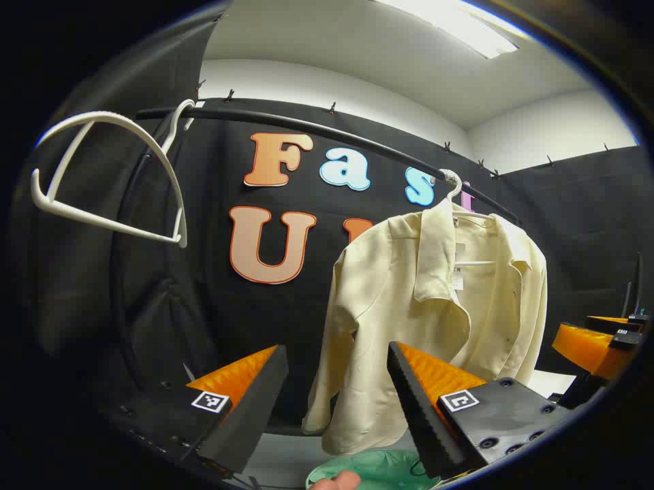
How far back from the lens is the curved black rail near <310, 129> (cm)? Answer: 24.3 centimeters
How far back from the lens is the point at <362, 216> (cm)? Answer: 85.0 centimeters
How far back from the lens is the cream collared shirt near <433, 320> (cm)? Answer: 32.3 centimeters
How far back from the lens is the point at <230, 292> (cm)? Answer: 74.0 centimeters
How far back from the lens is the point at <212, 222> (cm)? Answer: 75.6 centimeters
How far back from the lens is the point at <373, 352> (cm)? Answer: 31.4 centimeters
